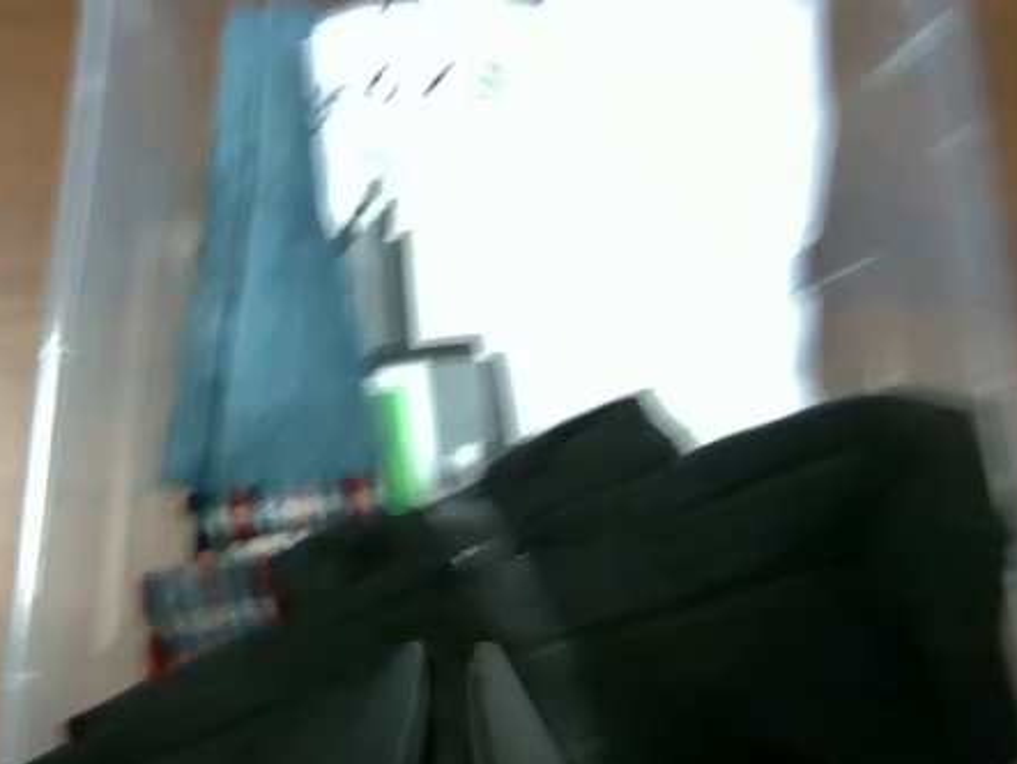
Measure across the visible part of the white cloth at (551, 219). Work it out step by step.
Physical size ≈ 15.8 cm
Opposite edges: (327, 219), (813, 219)
Size in the image = 813 - 327 = 486 px
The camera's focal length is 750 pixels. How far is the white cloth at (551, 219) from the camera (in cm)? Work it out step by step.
Depth = focal length * physical size / size in the image = 750 * 15.8 / 486 = 24.4 cm
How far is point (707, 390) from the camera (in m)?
0.226
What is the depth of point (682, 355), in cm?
22.8
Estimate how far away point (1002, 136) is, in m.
0.400
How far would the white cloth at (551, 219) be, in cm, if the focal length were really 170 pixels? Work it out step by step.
Depth = focal length * physical size / size in the image = 170 * 15.8 / 486 = 5.5 cm
